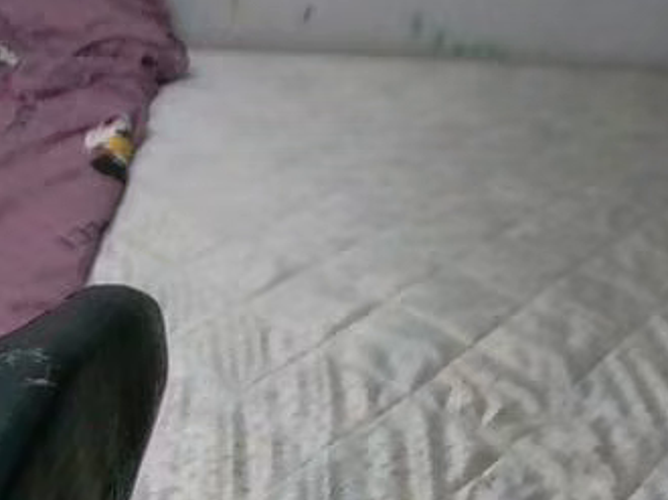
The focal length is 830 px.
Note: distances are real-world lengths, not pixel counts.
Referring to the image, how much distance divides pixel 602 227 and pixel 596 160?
18.5 centimetres

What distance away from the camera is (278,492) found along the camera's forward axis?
1.861ft

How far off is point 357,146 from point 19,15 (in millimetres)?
514

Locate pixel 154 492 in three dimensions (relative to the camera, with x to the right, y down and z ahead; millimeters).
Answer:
(-123, 168, 565)

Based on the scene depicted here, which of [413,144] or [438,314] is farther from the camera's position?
[413,144]

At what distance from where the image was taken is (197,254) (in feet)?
2.72

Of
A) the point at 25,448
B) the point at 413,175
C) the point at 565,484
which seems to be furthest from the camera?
the point at 413,175

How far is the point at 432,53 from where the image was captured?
139.1 cm

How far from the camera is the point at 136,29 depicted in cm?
119.4

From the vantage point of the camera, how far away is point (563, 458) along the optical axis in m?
0.60

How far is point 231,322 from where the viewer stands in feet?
2.40

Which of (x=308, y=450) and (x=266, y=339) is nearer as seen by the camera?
(x=308, y=450)

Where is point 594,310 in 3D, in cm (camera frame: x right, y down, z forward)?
(24.8, 5.8, 76.9)

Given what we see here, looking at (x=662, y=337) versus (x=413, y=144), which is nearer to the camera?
(x=662, y=337)

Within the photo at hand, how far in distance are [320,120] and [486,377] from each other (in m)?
0.55

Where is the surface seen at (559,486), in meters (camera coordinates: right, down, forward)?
(0.164, 0.172, 0.580)

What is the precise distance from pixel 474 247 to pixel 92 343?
0.80m

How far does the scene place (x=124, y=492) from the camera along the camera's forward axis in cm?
9.3

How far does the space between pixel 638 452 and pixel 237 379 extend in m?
0.32

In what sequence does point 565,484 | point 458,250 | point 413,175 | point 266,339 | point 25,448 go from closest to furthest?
1. point 25,448
2. point 565,484
3. point 266,339
4. point 458,250
5. point 413,175

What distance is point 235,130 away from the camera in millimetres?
1092

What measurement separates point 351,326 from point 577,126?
0.60 meters

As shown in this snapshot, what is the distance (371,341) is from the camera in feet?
2.35
